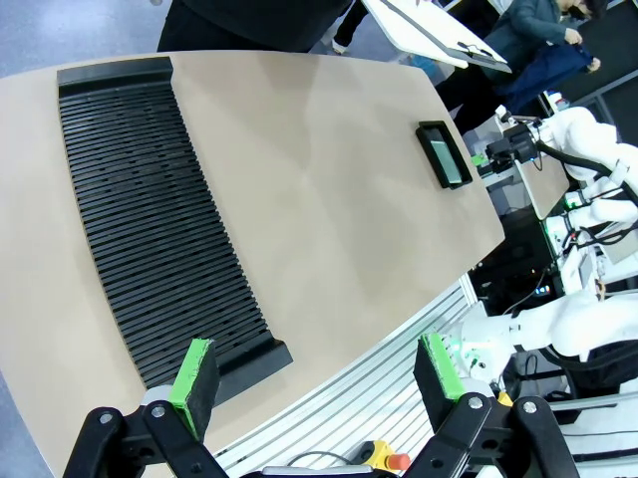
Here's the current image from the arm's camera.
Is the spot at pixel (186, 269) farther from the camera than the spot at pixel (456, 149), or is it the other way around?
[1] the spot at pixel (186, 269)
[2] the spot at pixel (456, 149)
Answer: 2
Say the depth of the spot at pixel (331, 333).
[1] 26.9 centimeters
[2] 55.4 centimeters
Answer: 2
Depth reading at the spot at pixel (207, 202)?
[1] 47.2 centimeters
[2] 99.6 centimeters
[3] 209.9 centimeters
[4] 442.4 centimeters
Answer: 1
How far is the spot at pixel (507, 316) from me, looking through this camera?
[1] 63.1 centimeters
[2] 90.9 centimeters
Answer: 2
